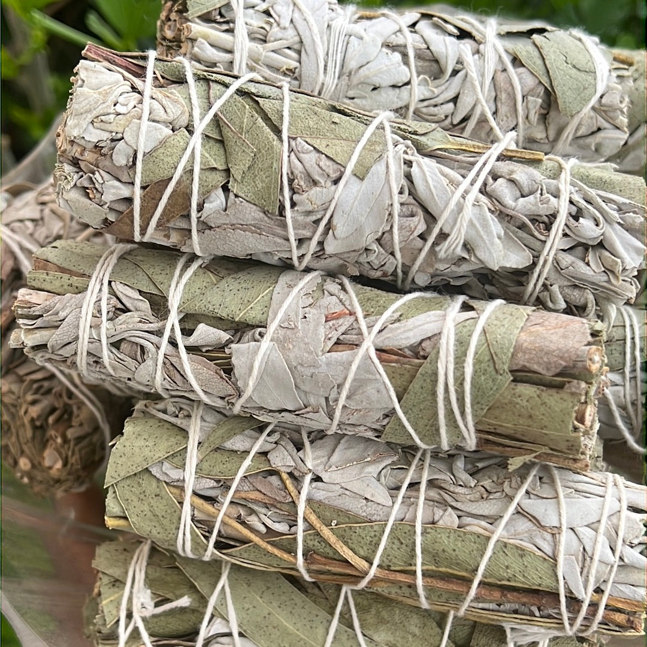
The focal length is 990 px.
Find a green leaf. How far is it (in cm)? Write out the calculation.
Pixel: (436, 553)
Edge pixels: (226, 550), (552, 566)
Span in the image = sqrt((552 - 226)^2 + (566 - 550)^2) = 326 px
Physical span ≈ 5.6 cm
Depth = focal length * physical span / span in the image = 990 * 5.6 / 326 = 17.0 cm
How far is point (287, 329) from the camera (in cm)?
16.6
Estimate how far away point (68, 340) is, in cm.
17.3
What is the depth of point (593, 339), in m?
0.161
